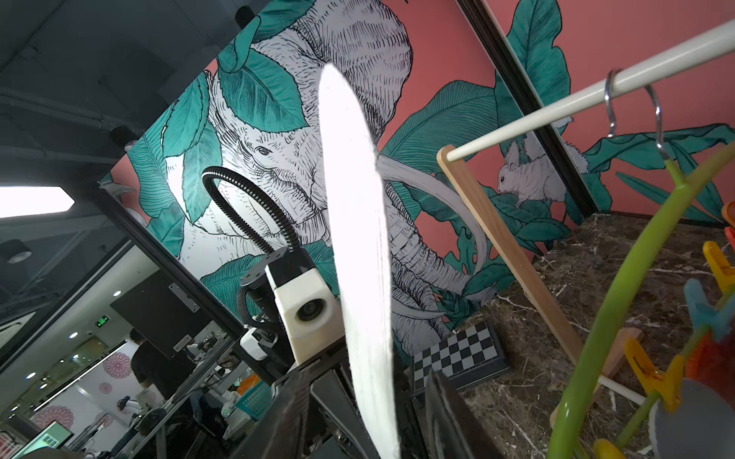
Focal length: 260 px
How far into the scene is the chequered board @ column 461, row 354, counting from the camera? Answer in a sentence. The camera sees the chequered board @ column 461, row 354 at a depth of 63.3cm.
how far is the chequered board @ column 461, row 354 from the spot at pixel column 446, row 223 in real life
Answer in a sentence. The spot at pixel column 446, row 223 and the chequered board @ column 461, row 354 sit about 32.9cm from each other.
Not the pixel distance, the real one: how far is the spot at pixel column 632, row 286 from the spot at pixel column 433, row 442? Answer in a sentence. The vector from the spot at pixel column 632, row 286 to the spot at pixel column 433, row 442 has a length of 15.7cm.
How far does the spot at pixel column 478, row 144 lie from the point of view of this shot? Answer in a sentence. Relative to the camera, the spot at pixel column 478, row 144 sits at a depth of 28.7cm.
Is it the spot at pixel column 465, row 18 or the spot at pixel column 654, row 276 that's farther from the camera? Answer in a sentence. Between the spot at pixel column 465, row 18 and the spot at pixel column 654, row 276, the object deeper in the scene is the spot at pixel column 465, row 18.
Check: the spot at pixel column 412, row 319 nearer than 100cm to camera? Yes.
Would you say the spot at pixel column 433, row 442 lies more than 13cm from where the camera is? No.
